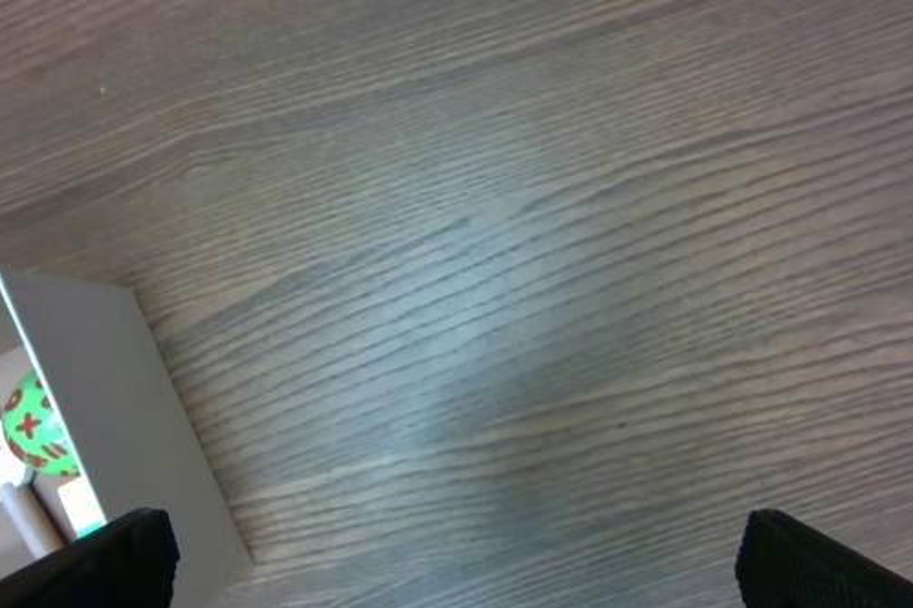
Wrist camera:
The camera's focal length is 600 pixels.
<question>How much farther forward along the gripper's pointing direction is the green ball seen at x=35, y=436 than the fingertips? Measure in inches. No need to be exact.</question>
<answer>7 inches.</answer>
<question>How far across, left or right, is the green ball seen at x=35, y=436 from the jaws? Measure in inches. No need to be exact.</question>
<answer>Left by 8 inches.</answer>
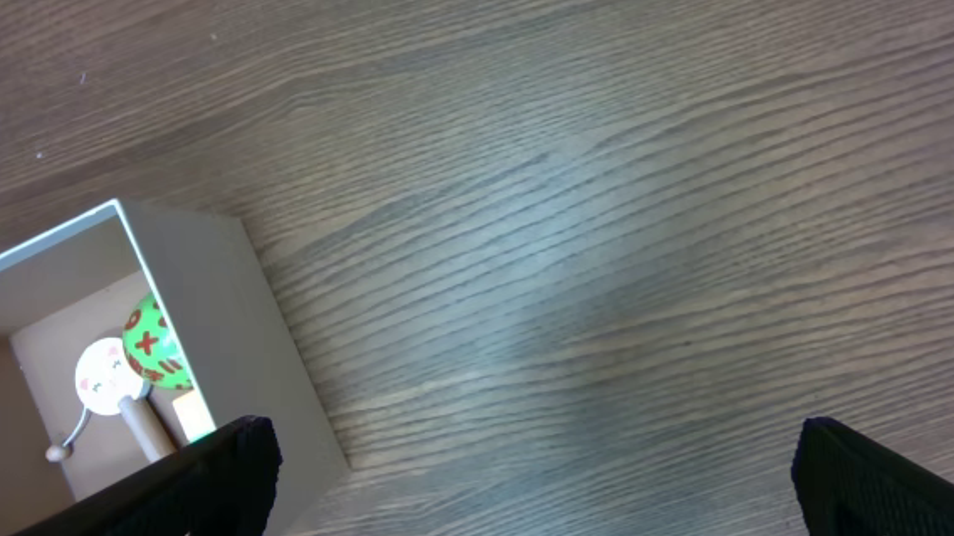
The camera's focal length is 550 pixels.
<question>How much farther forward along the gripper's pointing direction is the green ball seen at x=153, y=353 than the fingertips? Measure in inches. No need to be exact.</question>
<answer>7 inches.</answer>
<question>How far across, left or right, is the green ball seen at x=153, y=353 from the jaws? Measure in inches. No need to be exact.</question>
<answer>Left by 8 inches.</answer>
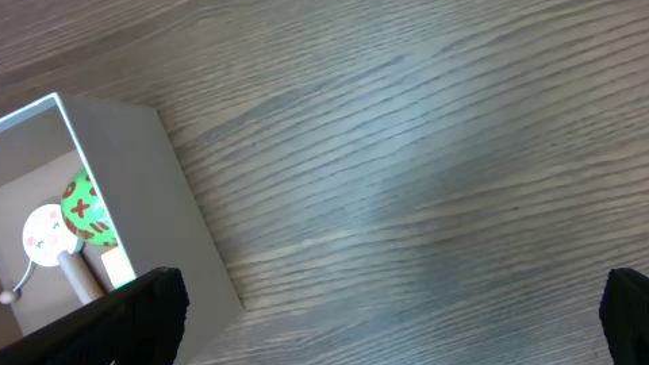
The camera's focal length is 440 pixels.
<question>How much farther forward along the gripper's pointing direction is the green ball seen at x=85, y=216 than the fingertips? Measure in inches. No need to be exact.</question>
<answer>7 inches.</answer>
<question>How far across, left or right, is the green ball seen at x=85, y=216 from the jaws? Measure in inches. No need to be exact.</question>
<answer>Left by 8 inches.</answer>
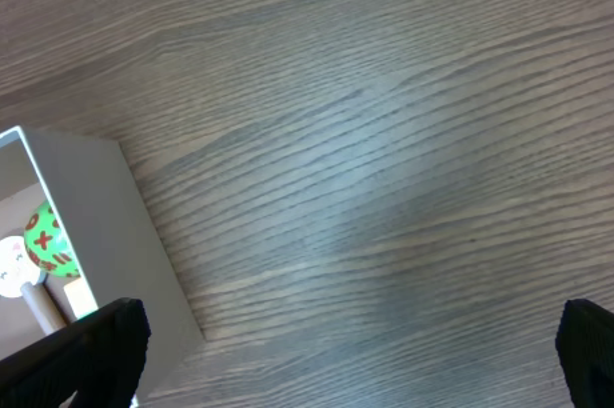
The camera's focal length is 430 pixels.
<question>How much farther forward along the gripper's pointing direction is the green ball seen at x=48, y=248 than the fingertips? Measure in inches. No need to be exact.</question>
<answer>7 inches.</answer>
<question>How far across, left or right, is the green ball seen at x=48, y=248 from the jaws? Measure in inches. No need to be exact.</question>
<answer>Left by 8 inches.</answer>
